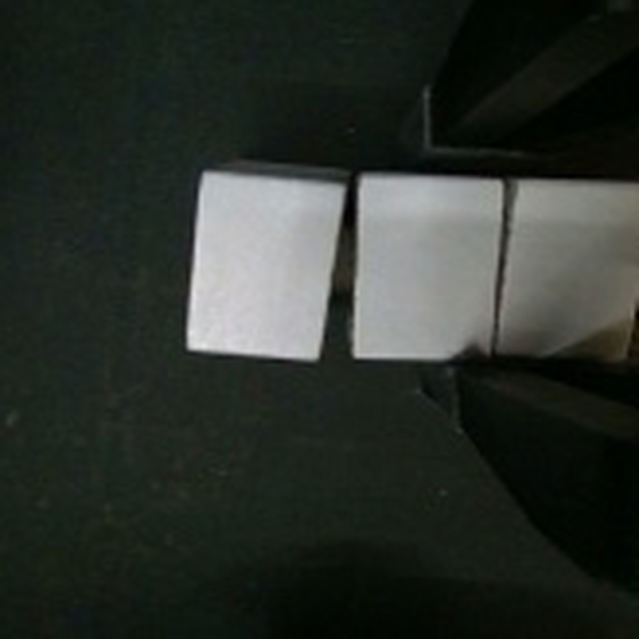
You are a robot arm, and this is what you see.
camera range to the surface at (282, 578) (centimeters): 20.1
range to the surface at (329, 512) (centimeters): 19.4
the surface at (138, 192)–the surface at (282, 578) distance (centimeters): 12.6
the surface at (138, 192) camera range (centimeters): 16.8
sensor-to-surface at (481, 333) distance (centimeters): 12.0
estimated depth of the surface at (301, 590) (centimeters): 20.2
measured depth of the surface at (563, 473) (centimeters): 8.1
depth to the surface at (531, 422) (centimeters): 8.9
